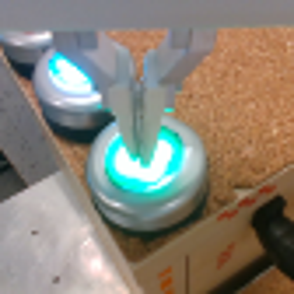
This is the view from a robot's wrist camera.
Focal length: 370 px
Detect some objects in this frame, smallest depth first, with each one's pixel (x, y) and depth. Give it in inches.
- silver round push light: [159, 194]; 7.3 in
- silver round push light: [64, 92]; 8.9 in
- silver round push light: [22, 47]; 10.5 in
- black plastic knob: [271, 225]; 10.5 in
- gray metal plate: [47, 243]; 26.2 in
- gray metal plate: [22, 138]; 52.6 in

